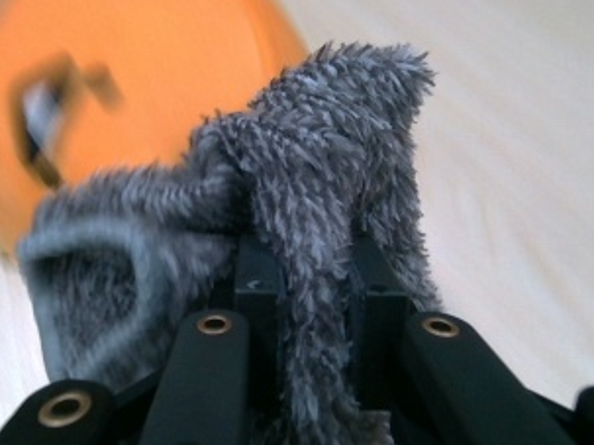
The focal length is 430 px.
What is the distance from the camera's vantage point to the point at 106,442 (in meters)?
0.05

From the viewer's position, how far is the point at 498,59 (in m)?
0.29

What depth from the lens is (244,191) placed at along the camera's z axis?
0.289 feet

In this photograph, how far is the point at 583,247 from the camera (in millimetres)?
205

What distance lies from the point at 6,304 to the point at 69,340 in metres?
0.10

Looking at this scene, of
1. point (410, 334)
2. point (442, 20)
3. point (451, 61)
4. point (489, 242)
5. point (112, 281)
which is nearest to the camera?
point (410, 334)

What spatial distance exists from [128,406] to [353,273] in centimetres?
4.4

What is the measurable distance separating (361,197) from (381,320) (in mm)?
30

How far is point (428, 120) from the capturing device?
0.828 ft

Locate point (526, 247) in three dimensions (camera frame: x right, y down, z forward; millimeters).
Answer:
(104, 12, 203)

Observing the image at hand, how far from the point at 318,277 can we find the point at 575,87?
278mm

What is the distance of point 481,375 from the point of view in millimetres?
60

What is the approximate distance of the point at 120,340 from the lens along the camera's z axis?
87 millimetres

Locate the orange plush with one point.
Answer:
[169, 69]

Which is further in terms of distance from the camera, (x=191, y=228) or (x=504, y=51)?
(x=504, y=51)

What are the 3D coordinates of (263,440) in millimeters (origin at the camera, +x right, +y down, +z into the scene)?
(-6, 39, 77)

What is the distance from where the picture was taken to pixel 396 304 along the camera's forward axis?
2.86 inches
